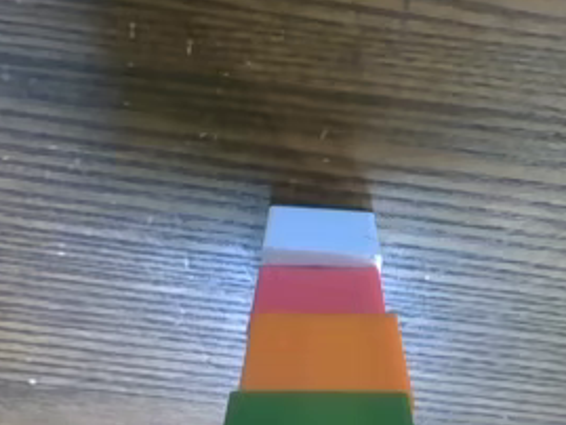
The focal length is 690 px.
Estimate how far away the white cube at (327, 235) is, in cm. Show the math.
True size ≈ 2.6 cm
Endpoints: (266, 234), (377, 236)
Size in the image = √((377 − 266)² + (236 − 234)²) = 111 px
Distance = focal length × true size ÷ size in the image = 690 × 2.6 ÷ 111 = 16.2 cm
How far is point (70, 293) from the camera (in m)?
0.180
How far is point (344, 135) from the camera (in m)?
0.163
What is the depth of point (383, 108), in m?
0.161
